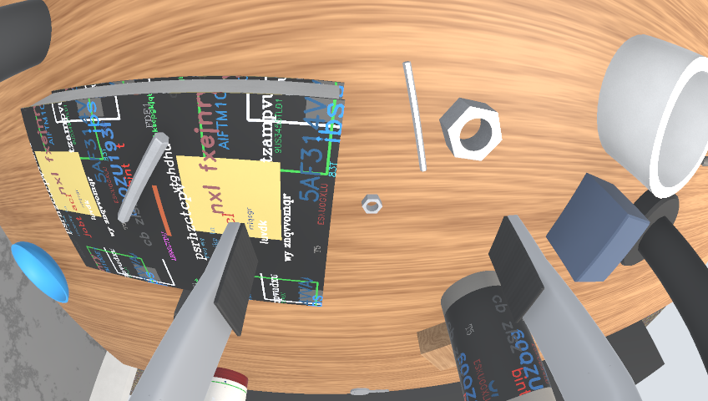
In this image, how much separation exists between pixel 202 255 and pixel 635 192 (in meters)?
0.33

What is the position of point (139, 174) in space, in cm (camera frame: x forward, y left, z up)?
(10.4, 9.4, 1.2)

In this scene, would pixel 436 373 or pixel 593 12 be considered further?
pixel 436 373

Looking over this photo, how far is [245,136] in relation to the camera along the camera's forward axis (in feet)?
0.34

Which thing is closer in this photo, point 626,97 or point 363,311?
point 626,97

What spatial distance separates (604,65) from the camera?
0.11m

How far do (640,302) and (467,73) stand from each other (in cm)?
54.6

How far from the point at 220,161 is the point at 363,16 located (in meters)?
0.08

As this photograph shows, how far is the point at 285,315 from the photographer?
0.23 m

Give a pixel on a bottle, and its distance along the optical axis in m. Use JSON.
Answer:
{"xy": [492, 343], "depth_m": 0.158}

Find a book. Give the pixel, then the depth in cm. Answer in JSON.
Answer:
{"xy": [196, 175], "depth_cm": 11.4}

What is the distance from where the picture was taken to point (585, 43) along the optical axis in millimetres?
105

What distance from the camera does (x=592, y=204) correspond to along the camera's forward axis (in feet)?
0.48

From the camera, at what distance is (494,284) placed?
19.4 centimetres

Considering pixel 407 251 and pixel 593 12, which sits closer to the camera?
pixel 593 12

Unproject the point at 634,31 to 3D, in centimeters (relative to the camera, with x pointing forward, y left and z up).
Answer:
(9.5, -16.7, 10.1)

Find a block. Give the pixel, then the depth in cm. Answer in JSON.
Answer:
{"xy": [596, 230], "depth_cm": 13.9}

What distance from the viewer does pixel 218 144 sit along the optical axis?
10.6 cm

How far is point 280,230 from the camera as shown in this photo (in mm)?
134

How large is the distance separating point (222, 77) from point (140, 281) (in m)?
0.20

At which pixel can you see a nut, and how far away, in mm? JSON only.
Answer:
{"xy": [374, 207], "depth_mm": 161}
